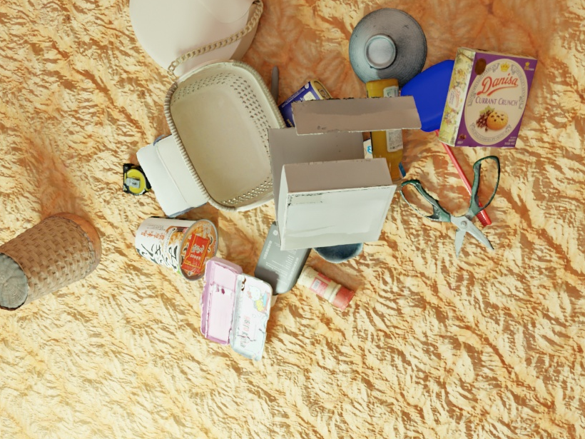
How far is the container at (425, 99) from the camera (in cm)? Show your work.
Opposite edges: (443, 60), (427, 132)
True size ≈ 12.0 cm
Apparent size = sqrt((443 - 427)^2 + (132 - 60)^2) = 74 px
Focal length ≈ 650 px
Distance from the camera = focal length * true size / apparent size = 650 * 12.0 / 74 = 105.4 cm
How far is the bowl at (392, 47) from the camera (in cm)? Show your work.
Opposite edges: (348, 48), (427, 48)
True size ≈ 13.1 cm
Apparent size = 427 - 348 = 79 px
Distance from the camera = focal length * true size / apparent size = 650 * 13.1 / 79 = 107.8 cm
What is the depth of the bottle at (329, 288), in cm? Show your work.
Opposite edges: (300, 274), (349, 302)
True size ≈ 10.9 cm
Apparent size = sqrt((349 - 300)^2 + (302 - 274)^2) = 56 px
Distance from the camera = focal length * true size / apparent size = 650 * 10.9 / 56 = 126.5 cm
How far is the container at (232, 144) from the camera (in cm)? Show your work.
Opposite edges: (226, 61), (227, 210)
True size ≈ 25.8 cm
Apparent size = sqrt((227 - 226)^2 + (210 - 61)^2) = 149 px
Distance from the camera = focal length * true size / apparent size = 650 * 25.8 / 149 = 112.6 cm
